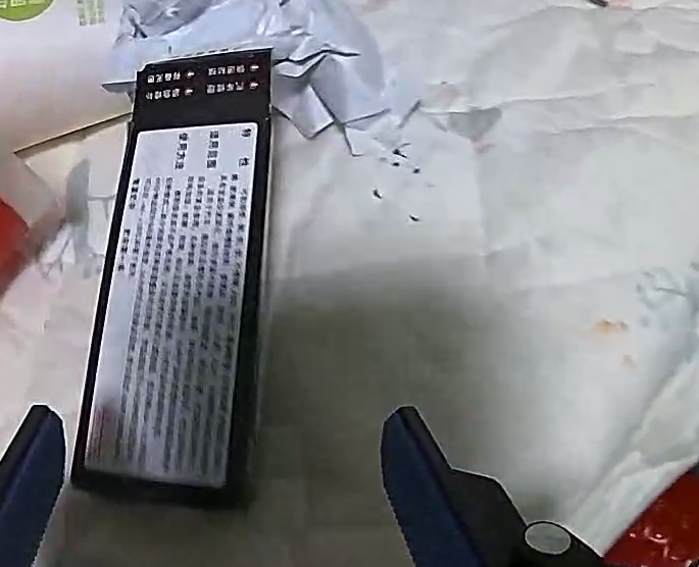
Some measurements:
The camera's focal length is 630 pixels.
camera proximity the flat black box at 189,270 vs the red basin at 658,546: The flat black box.
lens-to-white paper cup at 5,46 distance: 18.5 centimetres.
the spot at pixel 553,384 observed depth: 16.1 centimetres.
the spot at pixel 378,111 depth estimate: 20.1 centimetres.
the spot at pixel 265,49 depth from viewpoint: 17.2 centimetres.
